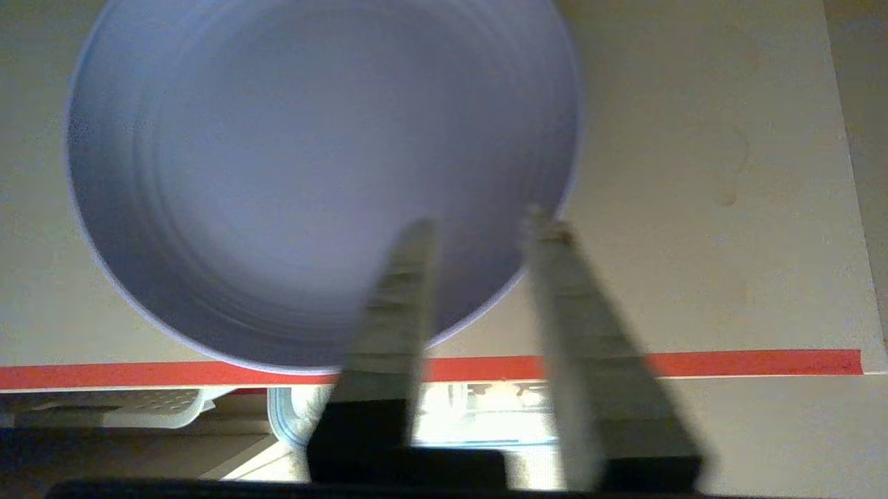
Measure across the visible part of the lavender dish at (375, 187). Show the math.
Actual span ≈ 18.9 cm
Endpoints: (69, 187), (572, 187)
Span in the image = 572 − 69 = 503 px
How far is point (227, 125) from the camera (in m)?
0.201
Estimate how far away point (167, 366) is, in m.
0.185
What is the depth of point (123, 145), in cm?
18.5
